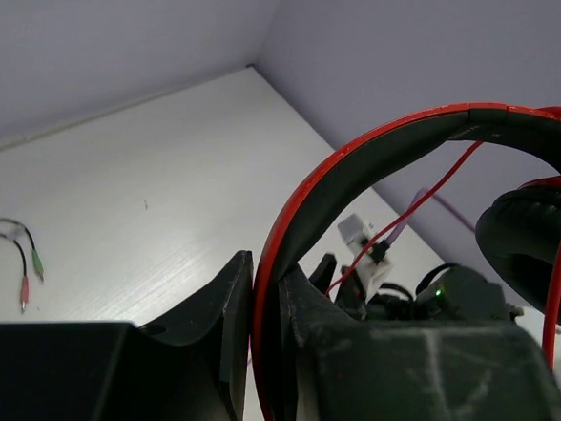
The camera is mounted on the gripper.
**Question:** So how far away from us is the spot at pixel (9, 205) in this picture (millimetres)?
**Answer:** About 522 millimetres from the camera.

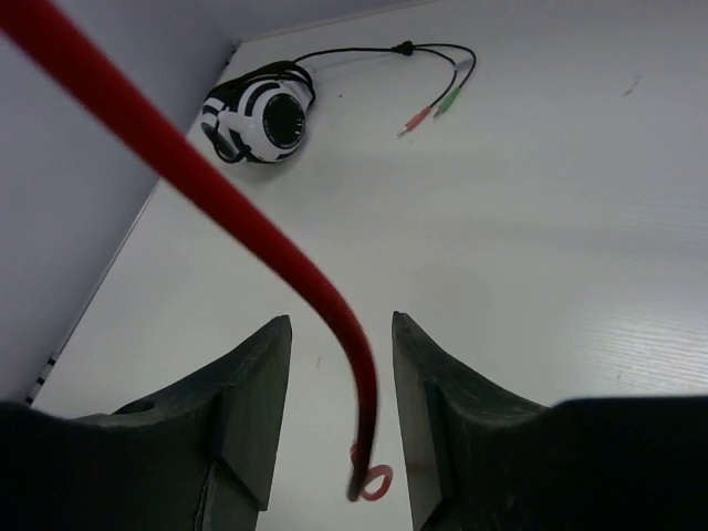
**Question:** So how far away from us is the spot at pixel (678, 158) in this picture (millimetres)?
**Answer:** About 347 millimetres from the camera.

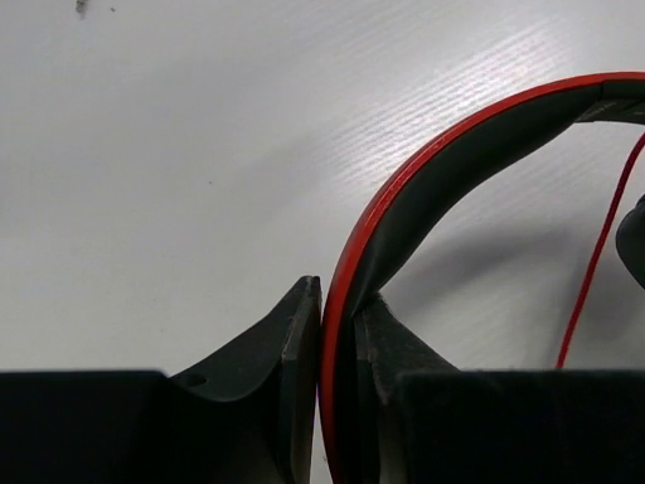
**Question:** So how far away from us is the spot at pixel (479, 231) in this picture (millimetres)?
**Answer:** About 232 millimetres from the camera.

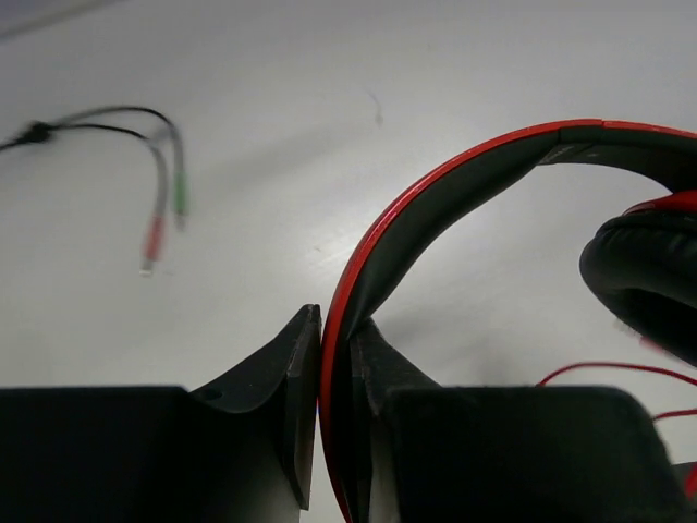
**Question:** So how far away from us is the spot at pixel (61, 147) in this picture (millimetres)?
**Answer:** About 343 millimetres from the camera.

